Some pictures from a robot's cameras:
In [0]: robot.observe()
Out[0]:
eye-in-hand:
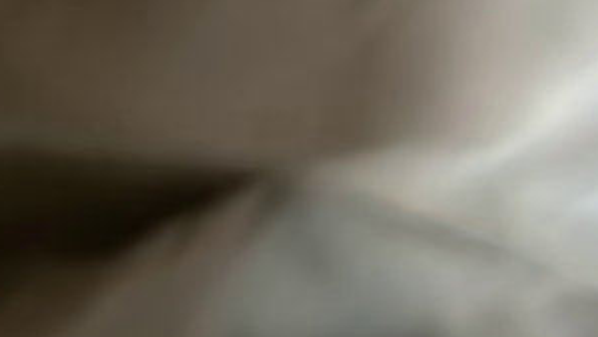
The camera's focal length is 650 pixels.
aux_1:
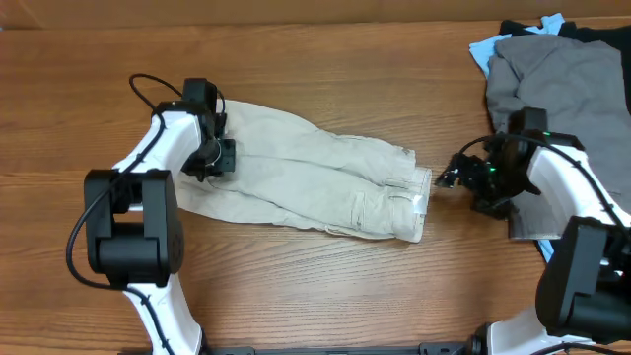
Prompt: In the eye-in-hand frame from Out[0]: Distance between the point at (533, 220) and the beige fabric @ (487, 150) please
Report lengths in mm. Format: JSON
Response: {"result_mm": 12}

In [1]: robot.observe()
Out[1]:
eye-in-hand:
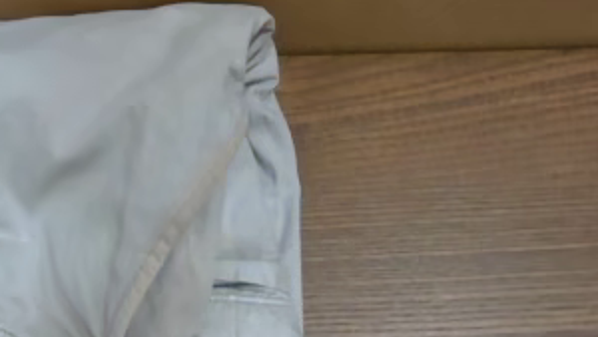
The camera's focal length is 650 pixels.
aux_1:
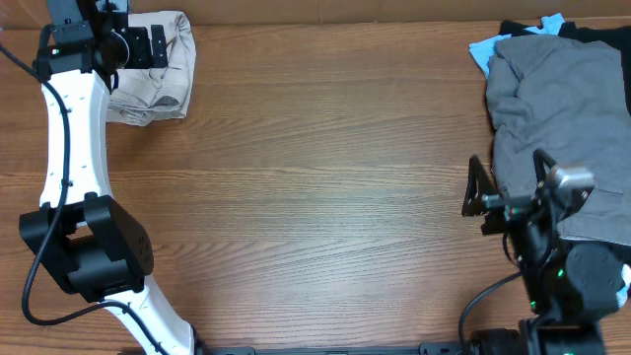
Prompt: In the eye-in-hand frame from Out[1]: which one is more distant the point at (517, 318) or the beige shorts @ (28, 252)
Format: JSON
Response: {"result": "point at (517, 318)"}

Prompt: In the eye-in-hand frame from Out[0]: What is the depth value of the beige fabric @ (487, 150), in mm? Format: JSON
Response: {"result_mm": 90}

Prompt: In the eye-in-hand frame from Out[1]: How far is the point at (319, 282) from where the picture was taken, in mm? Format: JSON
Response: {"result_mm": 333}

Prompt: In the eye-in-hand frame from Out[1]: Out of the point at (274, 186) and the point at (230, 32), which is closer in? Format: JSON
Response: {"result": "point at (230, 32)"}

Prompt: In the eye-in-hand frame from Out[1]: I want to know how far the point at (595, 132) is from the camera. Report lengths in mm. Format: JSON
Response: {"result_mm": 383}

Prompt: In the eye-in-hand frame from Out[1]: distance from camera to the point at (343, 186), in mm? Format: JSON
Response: {"result_mm": 356}

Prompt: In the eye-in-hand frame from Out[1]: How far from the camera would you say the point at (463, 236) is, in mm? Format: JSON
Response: {"result_mm": 350}

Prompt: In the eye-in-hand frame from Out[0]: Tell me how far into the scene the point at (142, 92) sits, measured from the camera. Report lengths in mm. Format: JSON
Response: {"result_mm": 81}

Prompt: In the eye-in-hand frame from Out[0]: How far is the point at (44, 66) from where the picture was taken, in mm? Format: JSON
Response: {"result_mm": 78}

